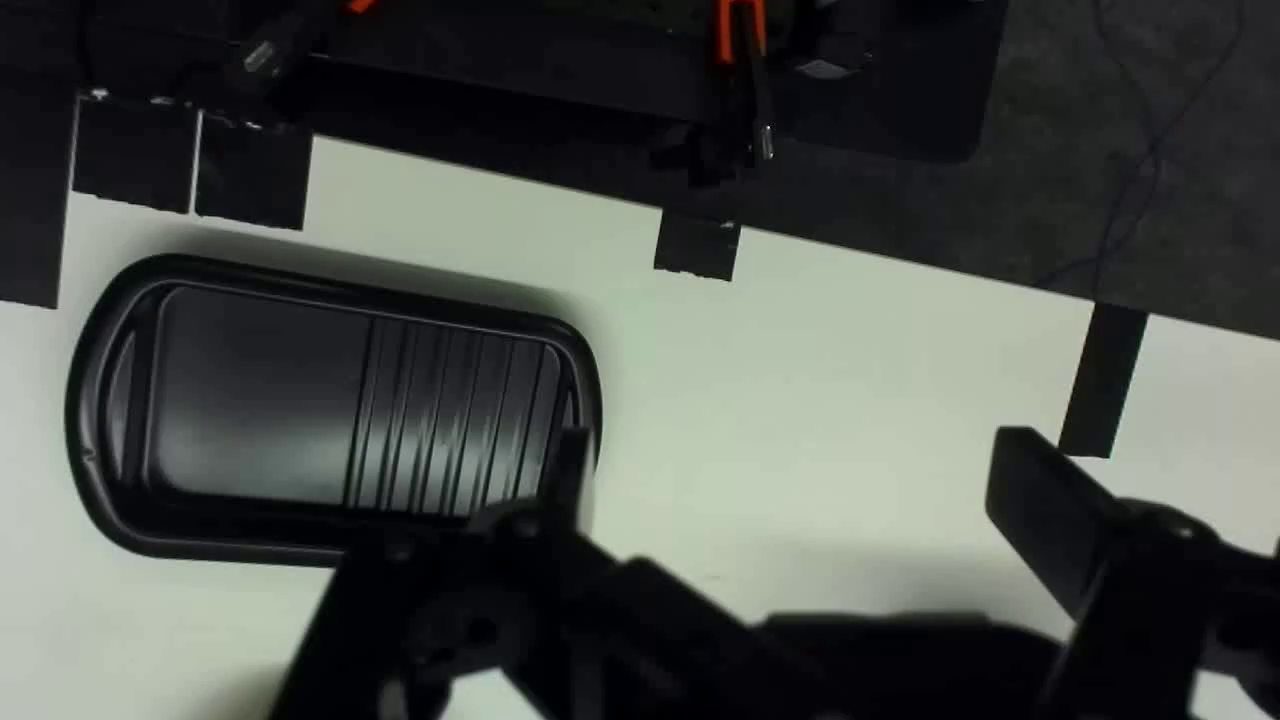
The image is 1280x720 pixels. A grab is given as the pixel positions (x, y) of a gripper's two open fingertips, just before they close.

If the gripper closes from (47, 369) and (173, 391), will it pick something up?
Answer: Yes

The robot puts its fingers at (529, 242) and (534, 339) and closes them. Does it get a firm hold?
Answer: No

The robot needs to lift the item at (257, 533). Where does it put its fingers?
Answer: [[278, 332], [327, 244]]

